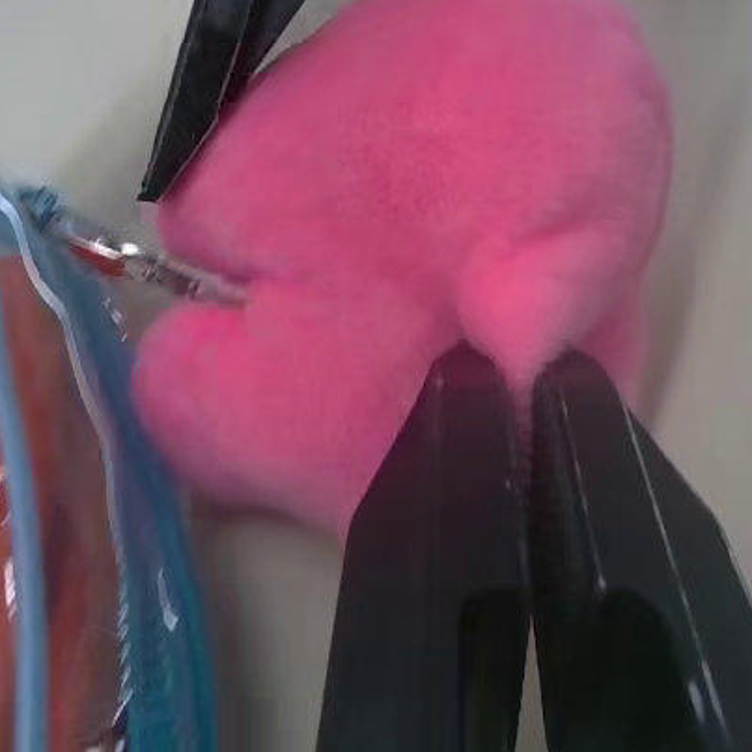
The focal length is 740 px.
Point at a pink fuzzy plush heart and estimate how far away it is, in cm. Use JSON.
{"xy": [422, 200], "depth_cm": 9.5}
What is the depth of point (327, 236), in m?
0.104
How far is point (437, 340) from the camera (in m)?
0.096
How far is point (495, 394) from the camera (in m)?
0.077
